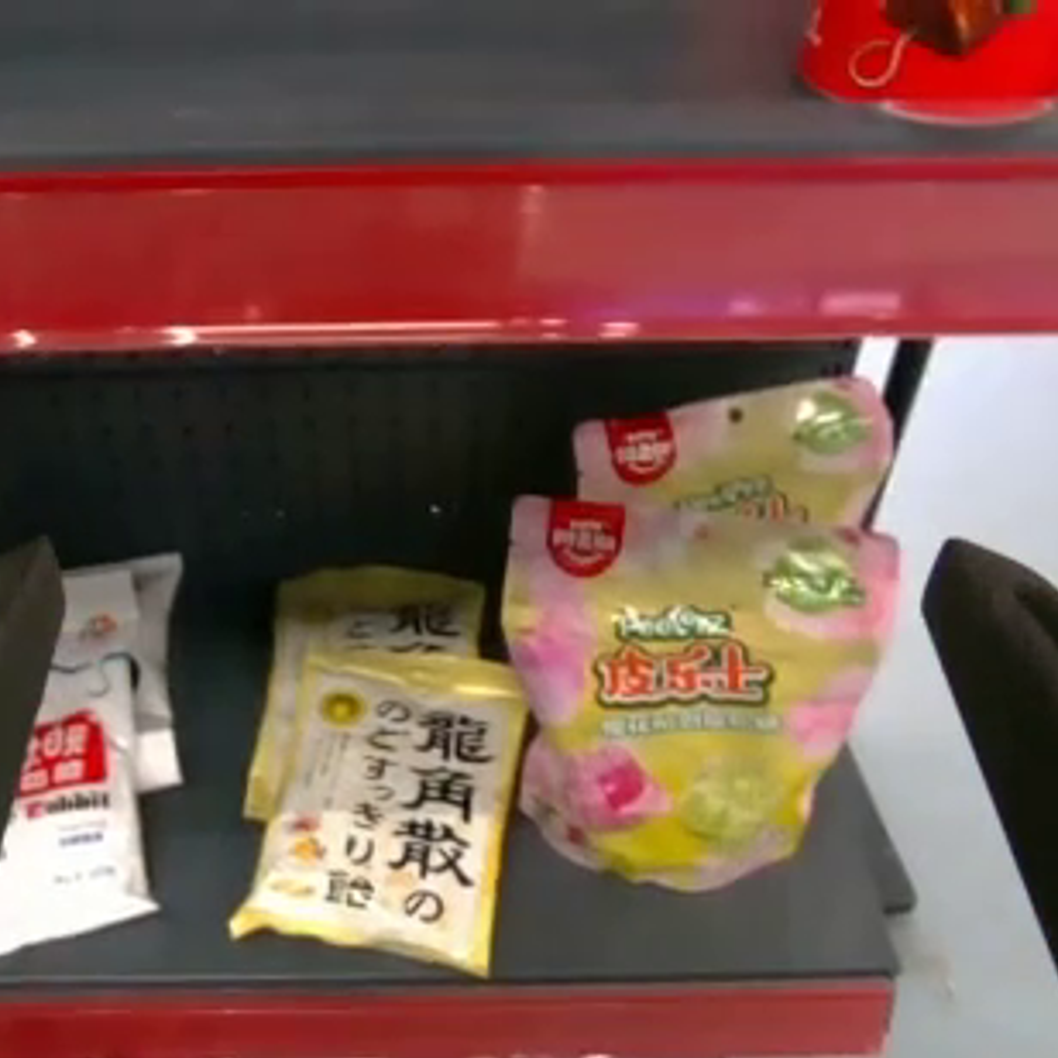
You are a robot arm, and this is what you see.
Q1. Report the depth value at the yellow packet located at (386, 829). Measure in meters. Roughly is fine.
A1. Roughly 0.60 meters.

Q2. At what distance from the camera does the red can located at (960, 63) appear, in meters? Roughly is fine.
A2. Roughly 0.26 meters.

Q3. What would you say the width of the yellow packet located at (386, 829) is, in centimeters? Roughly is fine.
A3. Roughly 12 centimeters.

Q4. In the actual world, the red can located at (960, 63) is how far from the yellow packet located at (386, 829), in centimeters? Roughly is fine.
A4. Roughly 44 centimeters.

